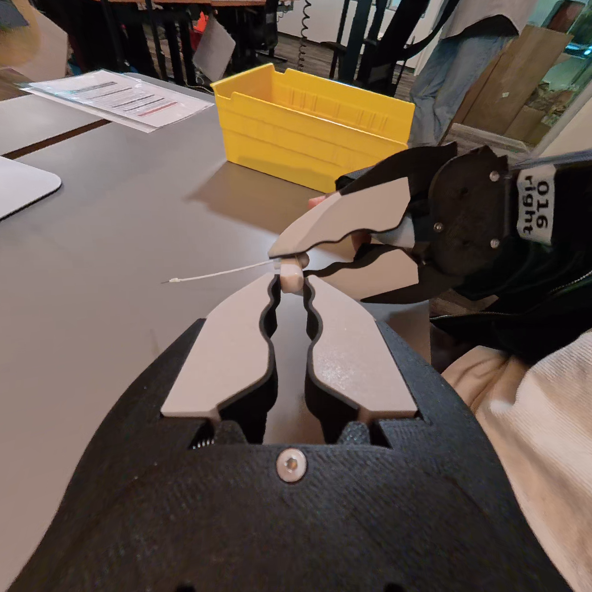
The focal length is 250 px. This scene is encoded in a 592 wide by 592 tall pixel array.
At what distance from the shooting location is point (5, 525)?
0.458 ft

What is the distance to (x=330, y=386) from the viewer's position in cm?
7.0

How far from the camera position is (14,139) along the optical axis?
1.208 feet

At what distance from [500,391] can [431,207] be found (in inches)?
8.59

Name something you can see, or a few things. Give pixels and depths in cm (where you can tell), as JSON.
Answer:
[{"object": "yellow bin", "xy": [307, 128], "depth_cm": 33.7}, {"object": "thin white wire", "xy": [221, 273]}, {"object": "grey table", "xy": [112, 224], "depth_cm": 29.4}]

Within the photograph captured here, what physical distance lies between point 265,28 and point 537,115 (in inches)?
136.16

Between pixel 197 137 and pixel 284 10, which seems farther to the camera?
pixel 284 10

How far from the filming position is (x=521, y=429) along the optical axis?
0.200 m

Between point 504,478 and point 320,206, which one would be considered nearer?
point 504,478

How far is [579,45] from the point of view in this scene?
10.196ft

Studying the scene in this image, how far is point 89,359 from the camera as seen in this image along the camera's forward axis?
19.9cm

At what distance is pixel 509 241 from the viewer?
252 millimetres

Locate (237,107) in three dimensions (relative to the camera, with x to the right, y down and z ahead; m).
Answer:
(-0.082, -0.263, 0.347)

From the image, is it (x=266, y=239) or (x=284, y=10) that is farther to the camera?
(x=284, y=10)

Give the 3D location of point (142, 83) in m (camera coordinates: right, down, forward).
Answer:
(-0.358, -0.496, 0.581)

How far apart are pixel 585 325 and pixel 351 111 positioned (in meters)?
0.477

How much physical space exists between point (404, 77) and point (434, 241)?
6.414 meters

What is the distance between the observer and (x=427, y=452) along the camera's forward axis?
0.056 m
